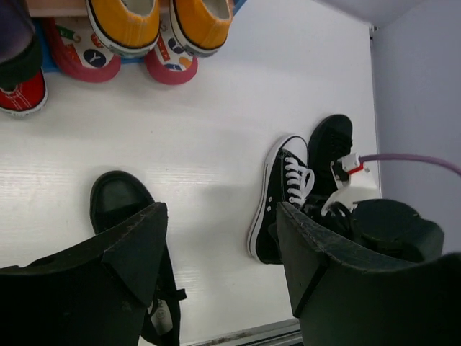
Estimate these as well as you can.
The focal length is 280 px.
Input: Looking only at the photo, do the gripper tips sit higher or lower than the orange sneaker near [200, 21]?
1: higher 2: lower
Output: 2: lower
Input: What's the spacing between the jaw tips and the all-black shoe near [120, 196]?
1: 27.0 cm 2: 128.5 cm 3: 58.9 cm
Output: 1: 27.0 cm
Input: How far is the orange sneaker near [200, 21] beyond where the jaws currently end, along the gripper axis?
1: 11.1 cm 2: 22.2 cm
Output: 2: 22.2 cm
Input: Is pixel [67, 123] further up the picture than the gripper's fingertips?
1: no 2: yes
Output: 2: yes
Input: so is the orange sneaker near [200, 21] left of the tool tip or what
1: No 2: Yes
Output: 2: Yes
